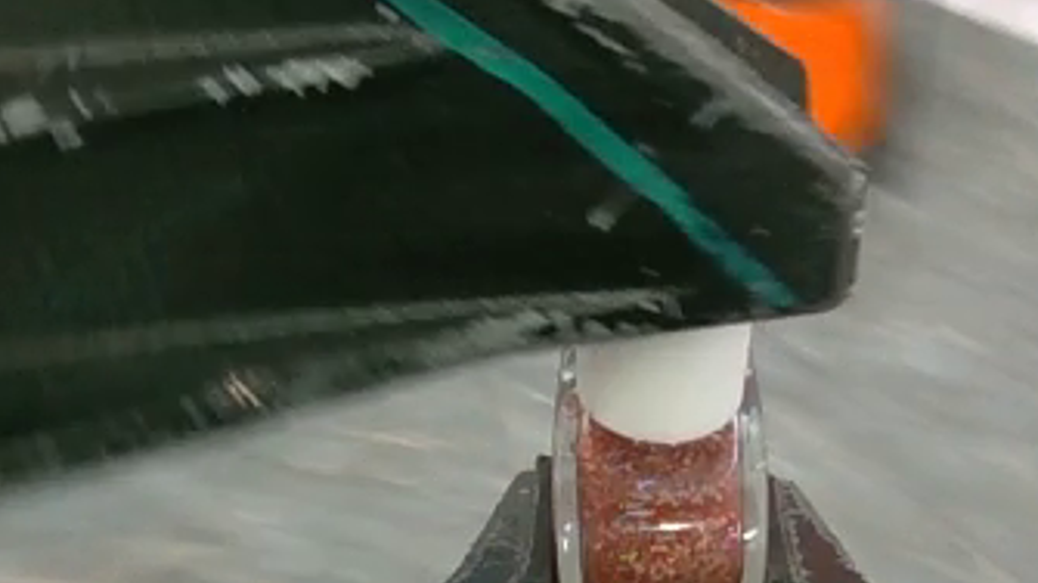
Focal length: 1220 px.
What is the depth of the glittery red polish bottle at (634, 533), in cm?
11.4
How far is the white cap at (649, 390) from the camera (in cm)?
11.2
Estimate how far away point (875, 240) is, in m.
0.635
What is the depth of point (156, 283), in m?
0.087
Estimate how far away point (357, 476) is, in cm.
55.6
